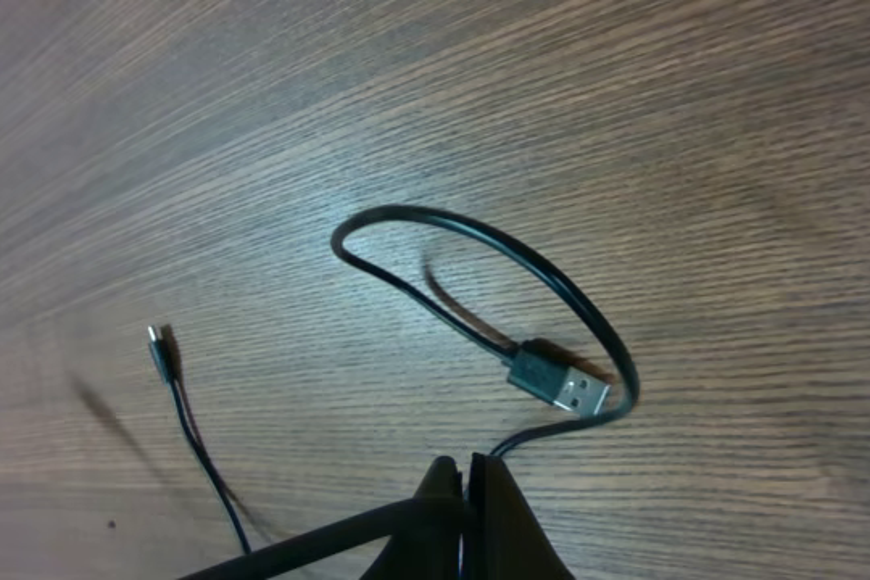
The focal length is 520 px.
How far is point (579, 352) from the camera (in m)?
0.159
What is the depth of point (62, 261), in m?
0.295
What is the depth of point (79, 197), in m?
0.280
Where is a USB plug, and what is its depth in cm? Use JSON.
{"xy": [543, 376], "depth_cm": 16.1}
